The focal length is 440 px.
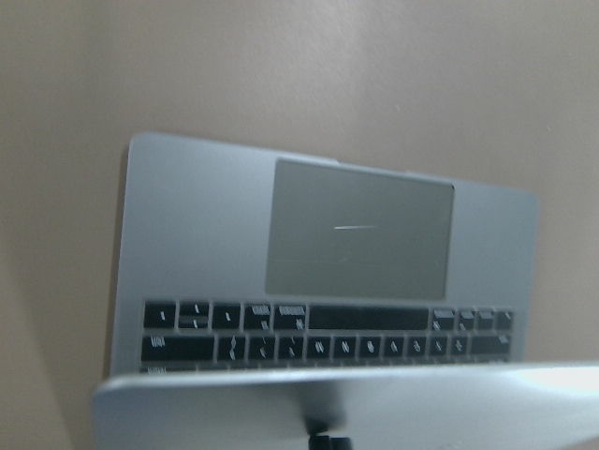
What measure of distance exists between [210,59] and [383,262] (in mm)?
171

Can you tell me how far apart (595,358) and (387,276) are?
0.790ft

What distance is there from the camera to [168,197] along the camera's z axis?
0.817 ft

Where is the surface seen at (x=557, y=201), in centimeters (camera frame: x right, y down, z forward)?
(21.7, -2.2, 36.6)

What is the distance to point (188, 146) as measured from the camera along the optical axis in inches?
9.92

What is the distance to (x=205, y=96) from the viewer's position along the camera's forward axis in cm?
26.2

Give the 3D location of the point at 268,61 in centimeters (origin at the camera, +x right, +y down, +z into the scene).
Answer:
(-2.0, -10.5, 27.5)

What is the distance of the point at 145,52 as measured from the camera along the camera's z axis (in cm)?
24.9

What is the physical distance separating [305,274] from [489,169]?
17.3cm

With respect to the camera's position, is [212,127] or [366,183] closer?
[212,127]

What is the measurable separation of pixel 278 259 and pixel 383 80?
14.5 centimetres

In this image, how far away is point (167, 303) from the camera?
25.0 cm

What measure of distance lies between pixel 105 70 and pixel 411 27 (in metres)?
0.207

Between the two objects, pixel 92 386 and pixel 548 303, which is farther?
pixel 548 303

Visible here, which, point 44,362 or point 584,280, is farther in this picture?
point 584,280

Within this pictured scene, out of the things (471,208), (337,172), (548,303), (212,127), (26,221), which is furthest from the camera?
(548,303)

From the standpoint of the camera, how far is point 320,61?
28.7cm

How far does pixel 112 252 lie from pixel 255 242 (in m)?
0.082

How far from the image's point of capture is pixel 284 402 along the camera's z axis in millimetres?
143

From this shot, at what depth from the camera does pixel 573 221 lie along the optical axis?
1.227 ft

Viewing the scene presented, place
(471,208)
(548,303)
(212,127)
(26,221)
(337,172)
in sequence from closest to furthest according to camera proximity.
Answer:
(26,221), (212,127), (337,172), (471,208), (548,303)

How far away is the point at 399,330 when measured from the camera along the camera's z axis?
0.305 meters

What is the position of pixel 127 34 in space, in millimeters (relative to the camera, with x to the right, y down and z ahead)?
(-97, -109, 246)
